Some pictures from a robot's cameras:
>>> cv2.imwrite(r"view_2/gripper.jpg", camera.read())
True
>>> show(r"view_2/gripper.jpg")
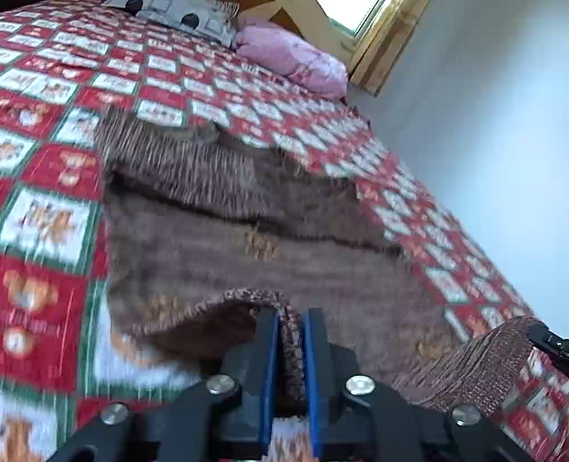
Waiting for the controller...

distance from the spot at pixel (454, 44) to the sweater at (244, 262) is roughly 250.5cm
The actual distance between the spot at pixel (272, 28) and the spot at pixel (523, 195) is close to 154.0cm.
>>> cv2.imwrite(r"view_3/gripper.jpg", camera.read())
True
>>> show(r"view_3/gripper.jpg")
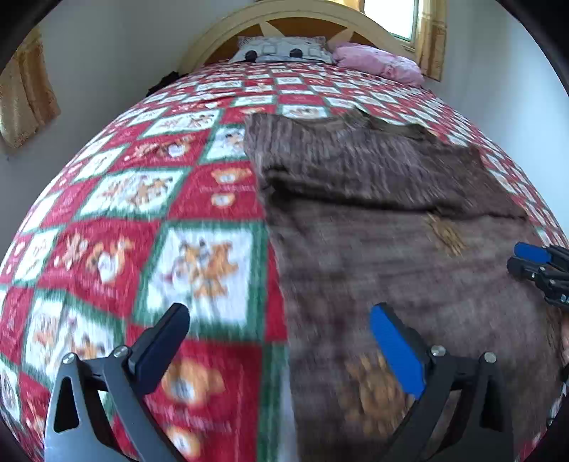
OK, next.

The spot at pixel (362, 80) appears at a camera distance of 64.9cm.
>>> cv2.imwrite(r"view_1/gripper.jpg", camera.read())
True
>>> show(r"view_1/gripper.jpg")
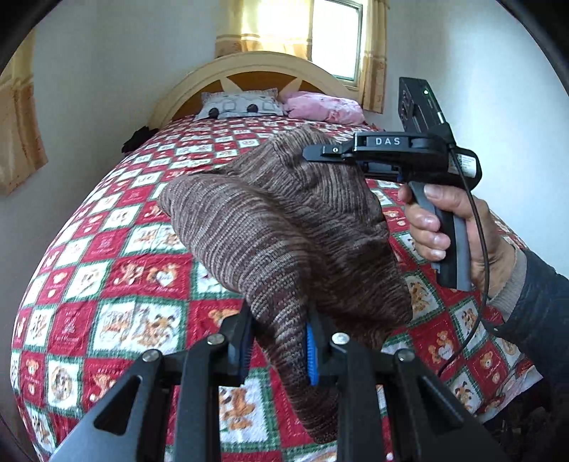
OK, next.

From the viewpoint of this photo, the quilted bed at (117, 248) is 31.9cm away.
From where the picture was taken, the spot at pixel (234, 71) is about 126.2cm away.
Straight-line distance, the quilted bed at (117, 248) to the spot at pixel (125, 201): 18.5cm.
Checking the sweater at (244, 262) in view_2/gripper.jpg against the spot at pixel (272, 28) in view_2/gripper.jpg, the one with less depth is the sweater at (244, 262) in view_2/gripper.jpg.
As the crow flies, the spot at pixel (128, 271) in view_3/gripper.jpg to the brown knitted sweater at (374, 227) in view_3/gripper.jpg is 19.6cm.
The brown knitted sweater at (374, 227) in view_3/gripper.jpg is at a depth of 16.4cm.
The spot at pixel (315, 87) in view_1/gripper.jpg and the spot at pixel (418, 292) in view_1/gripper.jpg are 177.2cm apart.
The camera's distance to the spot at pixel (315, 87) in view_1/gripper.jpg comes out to 143.6cm.
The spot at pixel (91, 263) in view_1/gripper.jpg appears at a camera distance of 28.5cm.
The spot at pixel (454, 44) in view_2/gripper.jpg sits 200.2cm from the camera.
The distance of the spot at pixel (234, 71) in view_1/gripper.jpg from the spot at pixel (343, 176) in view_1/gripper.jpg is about 168.1cm.
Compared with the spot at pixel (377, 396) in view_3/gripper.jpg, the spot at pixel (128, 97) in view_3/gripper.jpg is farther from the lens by 96.8cm.
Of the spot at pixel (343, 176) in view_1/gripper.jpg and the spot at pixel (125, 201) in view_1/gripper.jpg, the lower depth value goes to the spot at pixel (343, 176) in view_1/gripper.jpg.
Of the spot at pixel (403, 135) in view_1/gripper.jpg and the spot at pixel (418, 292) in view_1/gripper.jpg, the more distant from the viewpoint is the spot at pixel (418, 292) in view_1/gripper.jpg.
